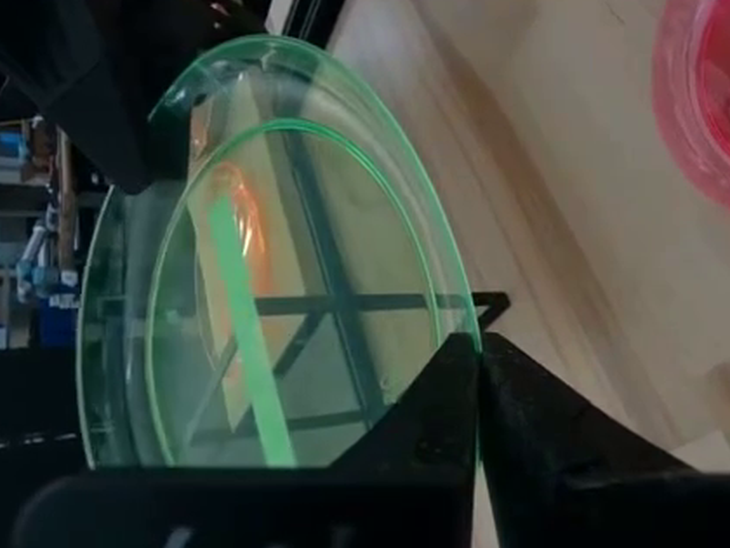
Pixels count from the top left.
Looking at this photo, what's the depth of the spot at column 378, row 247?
about 13.0 centimetres
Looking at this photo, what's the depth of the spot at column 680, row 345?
about 27.3 centimetres
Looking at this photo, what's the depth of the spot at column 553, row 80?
about 34.6 centimetres
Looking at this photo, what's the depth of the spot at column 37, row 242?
about 433.3 centimetres
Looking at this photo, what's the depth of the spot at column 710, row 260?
about 25.8 centimetres
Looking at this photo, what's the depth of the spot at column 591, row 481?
about 5.3 centimetres
